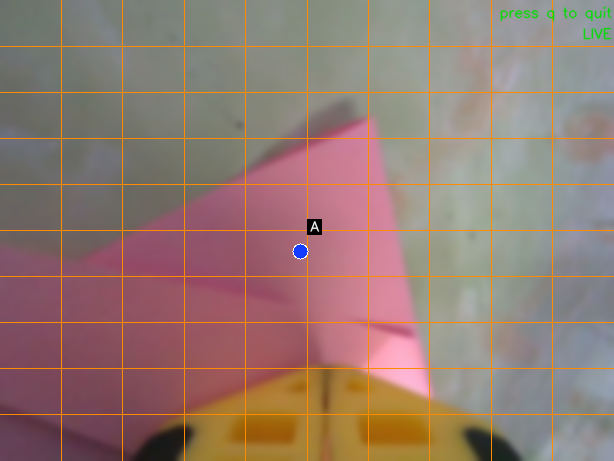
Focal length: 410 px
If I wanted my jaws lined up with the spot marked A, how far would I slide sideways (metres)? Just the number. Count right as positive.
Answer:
-0.005
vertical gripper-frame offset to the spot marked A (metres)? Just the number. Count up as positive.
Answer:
0.028
